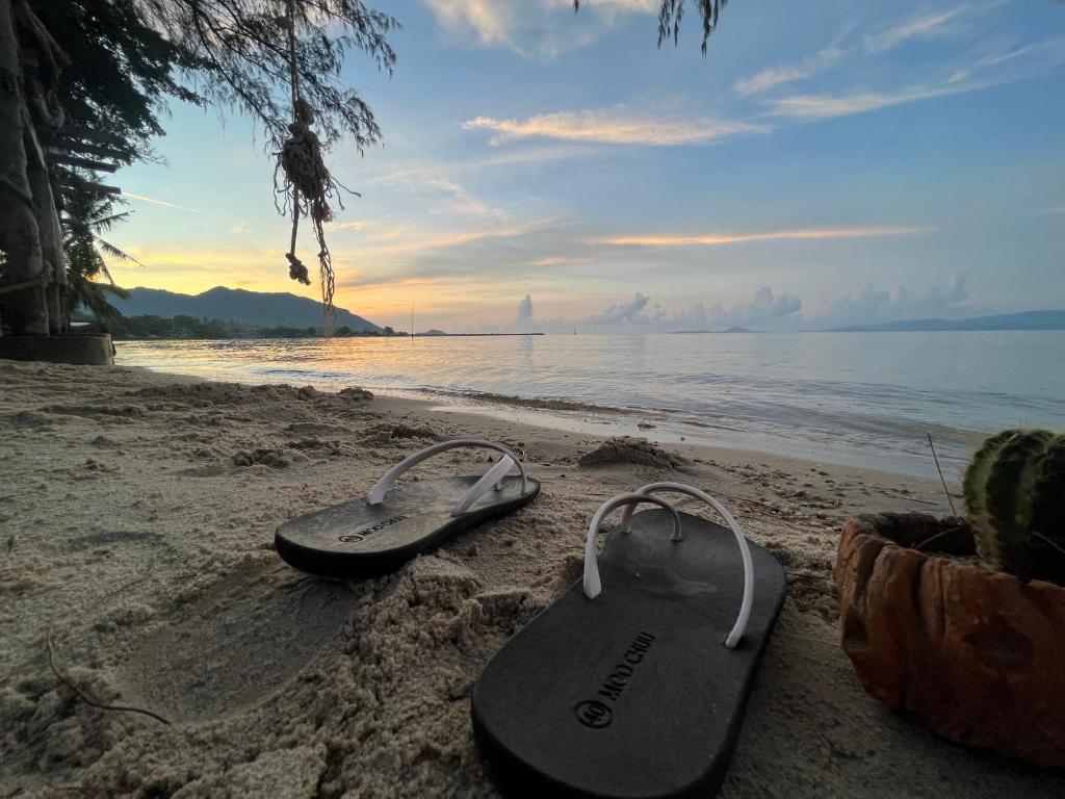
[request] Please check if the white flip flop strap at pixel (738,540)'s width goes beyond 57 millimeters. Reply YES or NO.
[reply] YES.
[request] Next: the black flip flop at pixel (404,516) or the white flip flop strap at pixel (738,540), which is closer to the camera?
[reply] The white flip flop strap, I think.
